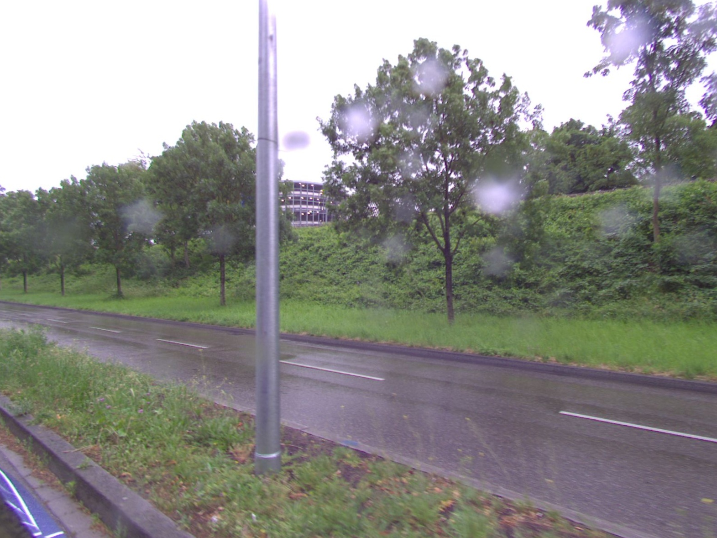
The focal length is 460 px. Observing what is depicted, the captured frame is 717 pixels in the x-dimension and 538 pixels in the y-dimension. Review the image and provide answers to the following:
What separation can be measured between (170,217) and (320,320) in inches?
472

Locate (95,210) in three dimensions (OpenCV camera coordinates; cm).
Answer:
(-1805, -388, 3214)

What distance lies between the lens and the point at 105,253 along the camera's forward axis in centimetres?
3249

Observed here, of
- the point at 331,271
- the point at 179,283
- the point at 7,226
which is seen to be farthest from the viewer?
the point at 7,226

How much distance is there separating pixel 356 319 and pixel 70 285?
2007 inches

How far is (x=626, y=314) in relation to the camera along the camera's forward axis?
1372 centimetres

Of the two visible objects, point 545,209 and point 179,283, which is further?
point 179,283

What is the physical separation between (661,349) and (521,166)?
579cm

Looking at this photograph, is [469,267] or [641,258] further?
[469,267]

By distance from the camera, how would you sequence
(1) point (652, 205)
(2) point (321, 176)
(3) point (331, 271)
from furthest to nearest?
(3) point (331, 271), (1) point (652, 205), (2) point (321, 176)

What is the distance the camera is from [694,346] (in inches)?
363

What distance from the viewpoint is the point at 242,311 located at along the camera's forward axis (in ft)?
70.6

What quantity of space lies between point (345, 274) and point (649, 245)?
16060 mm

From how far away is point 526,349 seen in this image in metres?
9.88

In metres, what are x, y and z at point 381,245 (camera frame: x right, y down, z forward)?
(0.70, -0.70, 13.52)

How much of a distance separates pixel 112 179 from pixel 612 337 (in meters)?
34.8

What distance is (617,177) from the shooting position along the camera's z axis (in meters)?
43.2

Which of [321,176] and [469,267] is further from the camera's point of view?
[469,267]

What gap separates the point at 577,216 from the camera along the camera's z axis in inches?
820

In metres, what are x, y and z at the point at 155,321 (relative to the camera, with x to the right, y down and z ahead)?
(-9.13, 2.33, 21.01)

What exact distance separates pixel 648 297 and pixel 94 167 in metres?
36.8

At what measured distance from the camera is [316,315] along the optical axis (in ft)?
59.8

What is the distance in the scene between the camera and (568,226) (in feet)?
70.7
